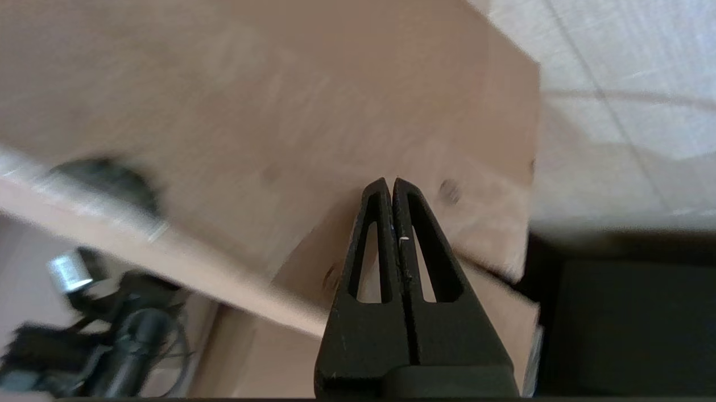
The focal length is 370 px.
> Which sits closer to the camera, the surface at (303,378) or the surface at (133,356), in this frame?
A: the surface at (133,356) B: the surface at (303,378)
A
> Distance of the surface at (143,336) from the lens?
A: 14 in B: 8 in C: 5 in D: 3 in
A
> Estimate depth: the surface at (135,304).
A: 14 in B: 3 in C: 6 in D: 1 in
A
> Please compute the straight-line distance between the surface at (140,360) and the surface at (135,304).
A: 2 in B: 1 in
A
